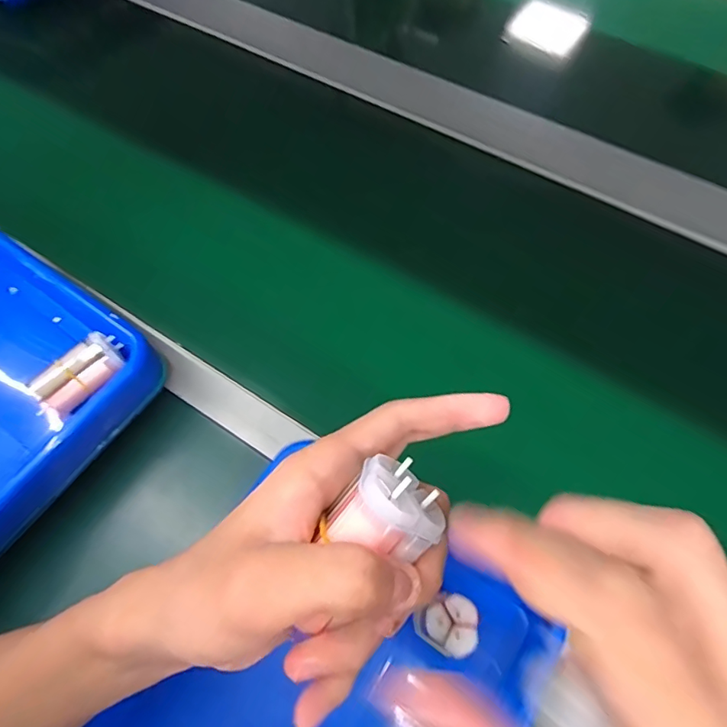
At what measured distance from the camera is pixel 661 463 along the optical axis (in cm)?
65.8

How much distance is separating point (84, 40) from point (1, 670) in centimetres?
94.2

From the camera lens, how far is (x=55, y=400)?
380 mm

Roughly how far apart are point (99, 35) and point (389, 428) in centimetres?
96.1

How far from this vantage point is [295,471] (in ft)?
0.599

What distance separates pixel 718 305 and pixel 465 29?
1279 mm

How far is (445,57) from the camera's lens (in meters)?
1.507

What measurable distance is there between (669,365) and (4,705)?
0.760 meters

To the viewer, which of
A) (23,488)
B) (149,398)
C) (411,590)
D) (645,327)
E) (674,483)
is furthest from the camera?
(645,327)

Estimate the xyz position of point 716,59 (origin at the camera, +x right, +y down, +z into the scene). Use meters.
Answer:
(1.106, -0.951, 1.541)

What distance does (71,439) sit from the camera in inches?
14.64

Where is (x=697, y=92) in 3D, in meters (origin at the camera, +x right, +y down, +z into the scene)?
(1.063, -0.862, 1.566)

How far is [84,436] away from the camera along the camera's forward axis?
38.1 centimetres

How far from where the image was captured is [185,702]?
0.350m

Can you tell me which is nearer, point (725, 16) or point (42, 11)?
point (42, 11)

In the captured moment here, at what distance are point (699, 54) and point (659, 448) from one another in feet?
5.177

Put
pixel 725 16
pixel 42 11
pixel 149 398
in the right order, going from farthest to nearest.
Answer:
pixel 725 16 → pixel 42 11 → pixel 149 398

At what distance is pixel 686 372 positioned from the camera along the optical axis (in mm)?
662

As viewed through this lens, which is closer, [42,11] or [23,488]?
[23,488]

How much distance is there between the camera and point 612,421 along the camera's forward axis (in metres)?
0.717

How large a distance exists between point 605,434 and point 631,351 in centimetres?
12.6

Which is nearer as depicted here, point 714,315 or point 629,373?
point 714,315

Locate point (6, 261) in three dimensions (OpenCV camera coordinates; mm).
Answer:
(-355, -101, 489)
